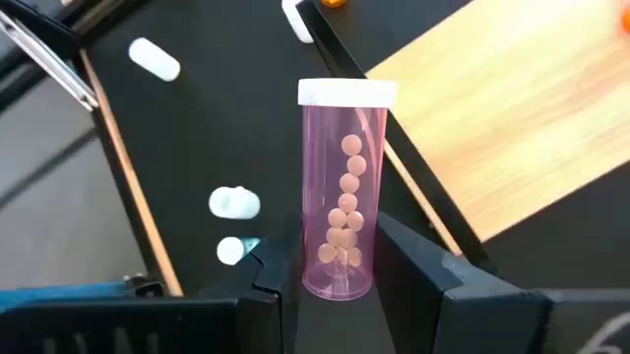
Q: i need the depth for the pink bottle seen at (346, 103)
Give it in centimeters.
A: 8.4 centimeters
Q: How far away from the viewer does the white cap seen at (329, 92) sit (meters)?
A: 0.083 meters
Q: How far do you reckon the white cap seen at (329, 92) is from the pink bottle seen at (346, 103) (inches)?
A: 0.2 inches
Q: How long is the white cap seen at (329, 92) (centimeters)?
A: 2.6 centimeters
